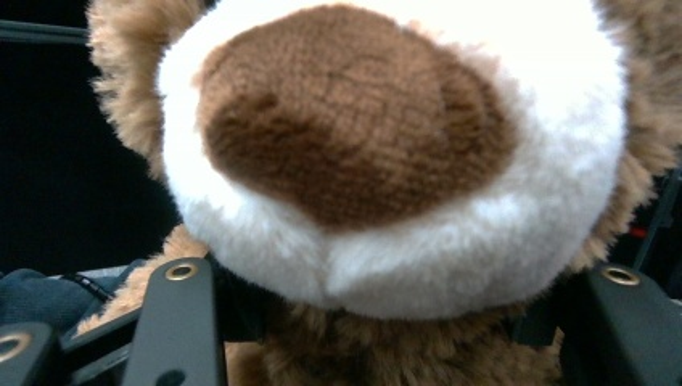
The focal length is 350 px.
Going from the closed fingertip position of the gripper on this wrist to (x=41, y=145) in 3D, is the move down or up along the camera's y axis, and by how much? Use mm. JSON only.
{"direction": "up", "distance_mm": 155}

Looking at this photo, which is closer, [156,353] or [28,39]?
[156,353]

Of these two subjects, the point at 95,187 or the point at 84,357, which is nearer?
the point at 84,357

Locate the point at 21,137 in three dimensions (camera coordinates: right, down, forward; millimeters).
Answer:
(-974, -168, 1062)

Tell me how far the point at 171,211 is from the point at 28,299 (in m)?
0.986

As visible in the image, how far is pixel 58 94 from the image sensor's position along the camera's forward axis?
106.7 cm

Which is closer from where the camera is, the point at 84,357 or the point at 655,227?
the point at 84,357

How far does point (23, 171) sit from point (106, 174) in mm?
220

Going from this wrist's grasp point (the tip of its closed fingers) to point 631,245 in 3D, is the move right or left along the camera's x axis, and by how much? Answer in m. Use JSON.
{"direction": "right", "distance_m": 1.320}

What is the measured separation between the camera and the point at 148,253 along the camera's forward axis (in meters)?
1.382

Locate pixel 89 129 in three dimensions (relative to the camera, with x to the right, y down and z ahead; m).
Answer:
(-0.824, -0.207, 1.139)

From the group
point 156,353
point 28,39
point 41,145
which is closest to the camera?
point 156,353

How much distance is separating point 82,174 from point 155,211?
26.5 cm

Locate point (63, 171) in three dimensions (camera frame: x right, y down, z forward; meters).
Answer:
(-0.915, -0.070, 1.146)

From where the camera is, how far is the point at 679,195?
4.259 ft

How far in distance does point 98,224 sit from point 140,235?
0.473 ft

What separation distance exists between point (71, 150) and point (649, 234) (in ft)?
6.818

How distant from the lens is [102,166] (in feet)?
3.927

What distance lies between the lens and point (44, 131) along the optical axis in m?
1.084

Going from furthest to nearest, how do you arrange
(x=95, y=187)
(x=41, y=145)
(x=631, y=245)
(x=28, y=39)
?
(x=631, y=245), (x=95, y=187), (x=41, y=145), (x=28, y=39)

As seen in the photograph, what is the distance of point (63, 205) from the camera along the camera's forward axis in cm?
118.3

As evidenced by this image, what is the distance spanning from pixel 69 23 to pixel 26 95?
25.4 cm

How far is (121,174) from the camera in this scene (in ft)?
4.053

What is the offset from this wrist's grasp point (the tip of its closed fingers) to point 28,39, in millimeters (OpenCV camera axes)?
(-876, -432, 854)

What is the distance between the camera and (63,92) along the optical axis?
1070mm

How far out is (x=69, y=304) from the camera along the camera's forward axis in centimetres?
43.6

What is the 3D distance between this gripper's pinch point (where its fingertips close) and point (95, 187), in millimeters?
1395
